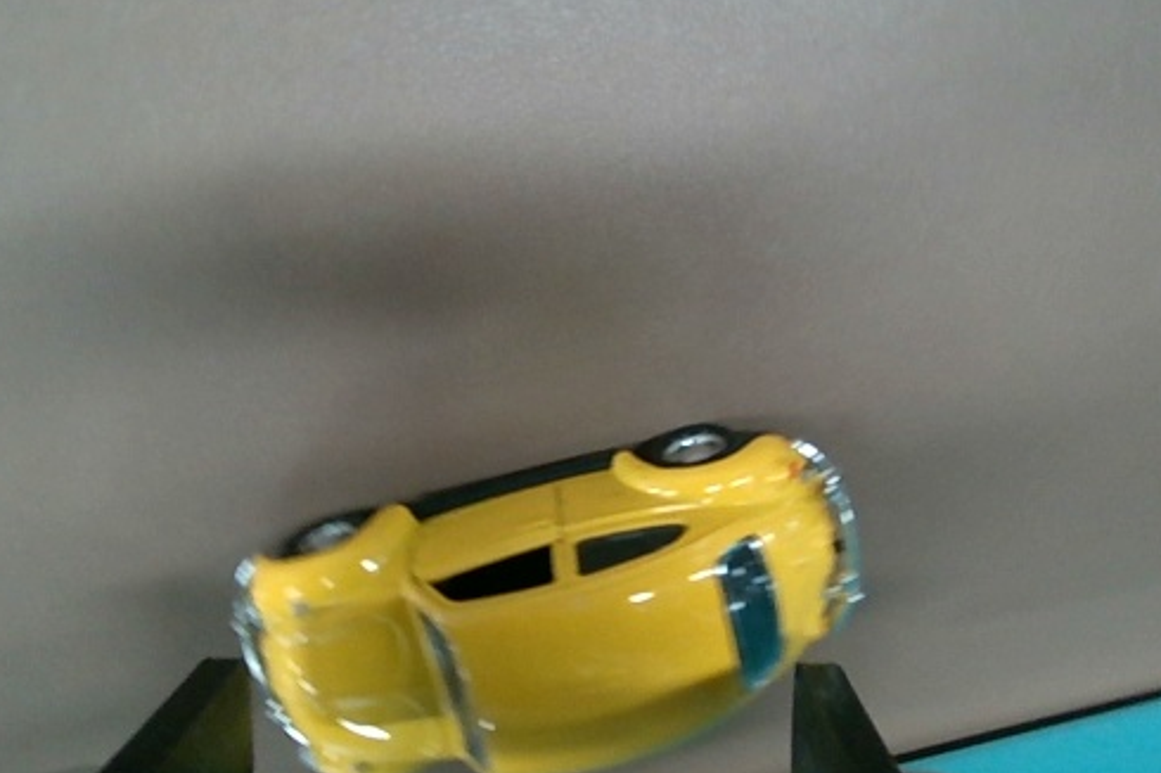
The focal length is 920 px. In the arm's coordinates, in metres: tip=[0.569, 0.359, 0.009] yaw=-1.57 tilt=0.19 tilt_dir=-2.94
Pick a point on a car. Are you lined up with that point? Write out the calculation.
Car: pixel (546, 622)
Spot straight below the gripper: (525, 684)
Offset right in the image ≈ 0.004 m
Offset up in the image ≈ 0.023 m
Image right, in the arm's axes = (cos(yaw), sin(yaw)) = (cos(-1.57), sin(-1.57)) = (0.001, -1.000)
Image up, in the arm's axes = (-sin(yaw), cos(yaw)) = (1.000, 0.001)
Move = offset right × image right + offset up × image up = 0.004 × (0.001, -1.000) + 0.023 × (1.000, 0.001) = (0.023, -0.004) m
Target = tip + move = (0.569, 0.359) + (0.023, -0.004) = (0.592, 0.355) m
Distance to move = √(0.023² + (-0.004)²) = 0.023 m
Lined up (within 0.02 m)? 0.023 ≥ 0.02, so no
